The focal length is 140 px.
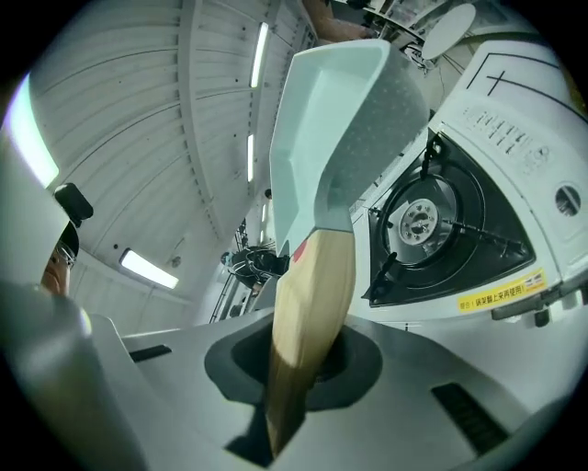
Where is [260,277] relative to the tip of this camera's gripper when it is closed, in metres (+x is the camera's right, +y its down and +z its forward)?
(-0.419, 0.446, 1.486)

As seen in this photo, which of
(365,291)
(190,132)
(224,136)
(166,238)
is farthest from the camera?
(224,136)

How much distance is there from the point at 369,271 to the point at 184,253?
339.5 centimetres

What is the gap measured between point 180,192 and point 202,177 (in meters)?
0.486

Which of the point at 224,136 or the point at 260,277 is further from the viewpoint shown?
the point at 224,136

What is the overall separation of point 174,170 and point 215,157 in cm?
110.7

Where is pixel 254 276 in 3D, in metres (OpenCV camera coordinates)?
(-0.494, 0.490, 1.593)

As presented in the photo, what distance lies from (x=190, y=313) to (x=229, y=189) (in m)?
3.637

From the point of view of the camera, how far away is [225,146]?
2656 mm

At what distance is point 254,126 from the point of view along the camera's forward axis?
3185 millimetres

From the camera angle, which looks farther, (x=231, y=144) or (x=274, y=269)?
(x=231, y=144)

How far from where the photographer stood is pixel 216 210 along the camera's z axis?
299.3 cm

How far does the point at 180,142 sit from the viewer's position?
1.489m

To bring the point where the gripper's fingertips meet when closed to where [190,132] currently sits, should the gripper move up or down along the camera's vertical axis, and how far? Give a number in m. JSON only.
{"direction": "up", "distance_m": 1.574}

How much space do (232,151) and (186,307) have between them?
417.2 centimetres

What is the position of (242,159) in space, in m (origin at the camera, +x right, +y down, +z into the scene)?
(-1.591, -2.239, 3.638)

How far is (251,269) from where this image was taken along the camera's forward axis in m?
1.574

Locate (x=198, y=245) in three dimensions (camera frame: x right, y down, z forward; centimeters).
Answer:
(-239.6, 23.4, 301.0)

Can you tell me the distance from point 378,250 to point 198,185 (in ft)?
10.144

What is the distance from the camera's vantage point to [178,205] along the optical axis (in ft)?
6.568

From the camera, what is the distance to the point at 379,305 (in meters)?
0.291

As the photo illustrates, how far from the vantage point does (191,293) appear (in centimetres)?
302.4

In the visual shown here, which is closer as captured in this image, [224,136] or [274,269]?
[274,269]

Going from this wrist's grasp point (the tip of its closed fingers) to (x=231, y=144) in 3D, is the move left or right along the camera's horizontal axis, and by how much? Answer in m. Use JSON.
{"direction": "left", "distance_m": 1.554}

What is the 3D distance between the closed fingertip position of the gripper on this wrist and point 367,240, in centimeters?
44.6

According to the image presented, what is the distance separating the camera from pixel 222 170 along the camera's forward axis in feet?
9.685

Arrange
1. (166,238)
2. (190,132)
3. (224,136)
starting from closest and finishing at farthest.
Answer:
(190,132) < (166,238) < (224,136)
